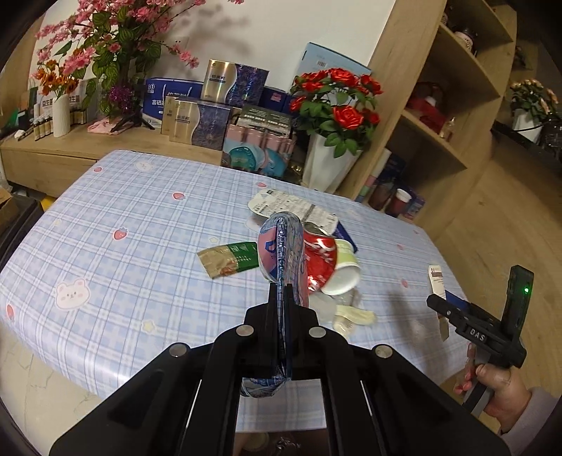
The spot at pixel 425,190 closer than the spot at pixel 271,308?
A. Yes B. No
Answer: B. No
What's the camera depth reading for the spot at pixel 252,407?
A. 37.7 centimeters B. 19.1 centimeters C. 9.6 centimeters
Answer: B. 19.1 centimeters
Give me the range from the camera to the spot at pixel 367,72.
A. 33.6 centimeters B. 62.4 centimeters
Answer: B. 62.4 centimeters
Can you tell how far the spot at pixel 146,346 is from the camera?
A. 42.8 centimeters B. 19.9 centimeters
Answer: B. 19.9 centimeters
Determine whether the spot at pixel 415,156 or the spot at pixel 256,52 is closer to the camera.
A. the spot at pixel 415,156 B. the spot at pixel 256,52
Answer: B. the spot at pixel 256,52
